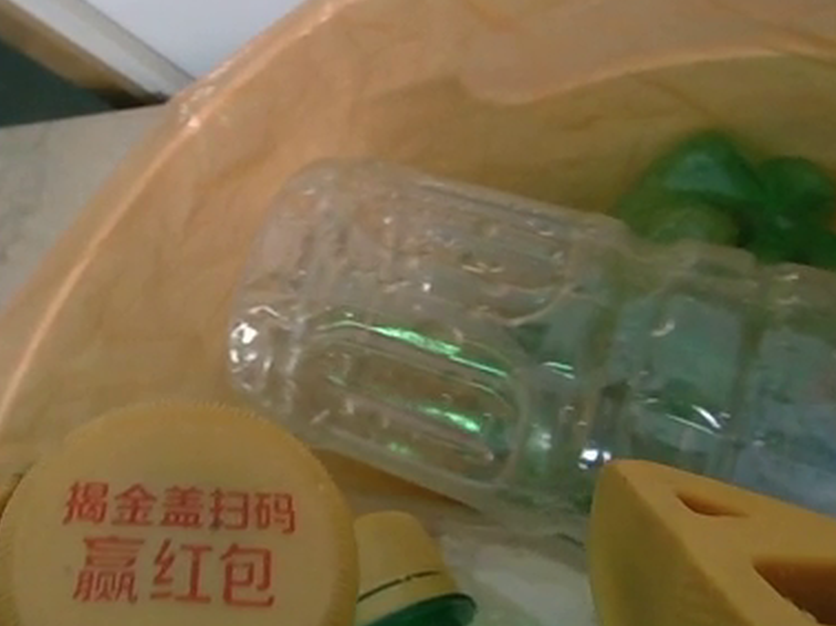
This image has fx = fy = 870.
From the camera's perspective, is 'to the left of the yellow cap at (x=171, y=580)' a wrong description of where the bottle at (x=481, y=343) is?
yes
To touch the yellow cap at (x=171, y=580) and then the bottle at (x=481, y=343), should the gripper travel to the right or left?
right
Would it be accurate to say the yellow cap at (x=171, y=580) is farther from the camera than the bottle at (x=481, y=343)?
no
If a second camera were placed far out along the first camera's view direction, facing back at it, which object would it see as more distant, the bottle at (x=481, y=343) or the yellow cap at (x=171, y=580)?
the yellow cap
